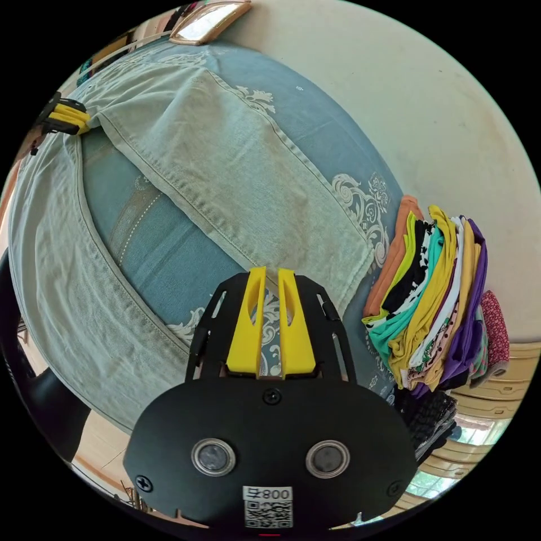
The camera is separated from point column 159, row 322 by 14.9 cm.
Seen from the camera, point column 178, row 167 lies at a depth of 15.2 cm.
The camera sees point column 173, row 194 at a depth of 15.4 cm.
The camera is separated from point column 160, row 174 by 14.4 cm.
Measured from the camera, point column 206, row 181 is 16.7 cm away.
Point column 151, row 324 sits 14.4 cm from the camera.
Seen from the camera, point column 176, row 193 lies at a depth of 15.5 cm.
